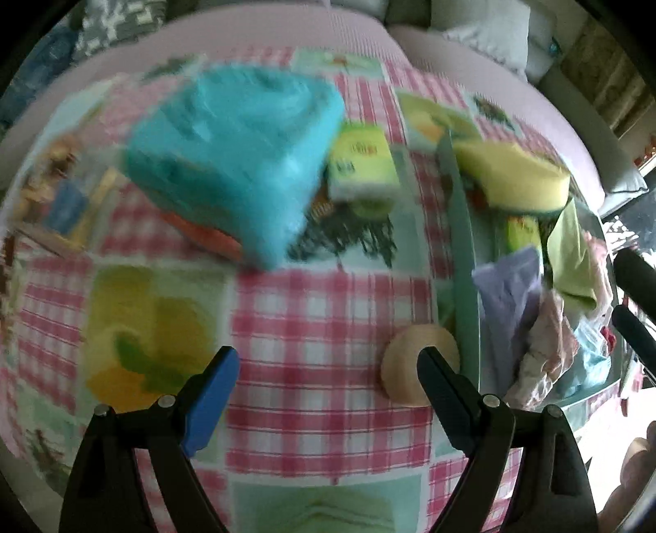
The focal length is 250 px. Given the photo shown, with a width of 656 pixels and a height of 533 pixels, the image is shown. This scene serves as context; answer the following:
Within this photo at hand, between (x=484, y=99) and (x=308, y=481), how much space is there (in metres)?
0.497

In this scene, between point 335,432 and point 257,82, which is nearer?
point 257,82

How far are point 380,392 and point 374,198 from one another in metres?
0.119

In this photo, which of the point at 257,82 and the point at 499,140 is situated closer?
the point at 257,82

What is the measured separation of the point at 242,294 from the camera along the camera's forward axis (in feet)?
0.429

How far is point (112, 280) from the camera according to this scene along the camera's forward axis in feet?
0.391

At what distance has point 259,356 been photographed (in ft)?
0.402

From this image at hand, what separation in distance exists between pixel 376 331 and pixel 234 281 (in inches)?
3.26

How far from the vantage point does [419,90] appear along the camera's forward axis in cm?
22.5

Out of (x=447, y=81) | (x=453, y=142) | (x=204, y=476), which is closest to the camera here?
(x=204, y=476)

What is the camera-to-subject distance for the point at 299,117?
6.2 centimetres

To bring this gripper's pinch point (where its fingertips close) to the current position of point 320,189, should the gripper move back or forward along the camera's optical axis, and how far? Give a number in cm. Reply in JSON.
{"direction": "forward", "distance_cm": 2.6}

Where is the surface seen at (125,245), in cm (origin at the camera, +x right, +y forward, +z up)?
(-13.5, 12.8, 2.5)

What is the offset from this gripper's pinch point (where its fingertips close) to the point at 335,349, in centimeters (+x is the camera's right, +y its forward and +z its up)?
(0.5, -0.1, -0.1)

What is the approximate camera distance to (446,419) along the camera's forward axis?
7.5 cm

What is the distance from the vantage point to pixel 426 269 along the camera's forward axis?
15.1cm

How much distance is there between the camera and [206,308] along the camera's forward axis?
0.412 ft

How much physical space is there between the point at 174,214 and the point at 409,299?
12.9 cm

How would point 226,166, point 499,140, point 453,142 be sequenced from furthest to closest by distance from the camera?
point 499,140 → point 453,142 → point 226,166

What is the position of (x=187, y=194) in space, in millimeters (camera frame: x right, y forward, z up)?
(-40, 61, 25)

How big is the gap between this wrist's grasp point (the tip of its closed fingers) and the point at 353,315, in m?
0.023

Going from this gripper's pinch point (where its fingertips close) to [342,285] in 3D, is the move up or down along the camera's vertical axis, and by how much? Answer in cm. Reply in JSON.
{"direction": "up", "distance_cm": 3.3}

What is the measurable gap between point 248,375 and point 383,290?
0.088m

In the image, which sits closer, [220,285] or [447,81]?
[220,285]

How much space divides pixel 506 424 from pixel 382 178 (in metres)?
0.137

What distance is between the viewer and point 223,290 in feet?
0.426

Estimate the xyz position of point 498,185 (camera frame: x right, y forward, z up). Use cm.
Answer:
(11.7, 13.3, 6.6)
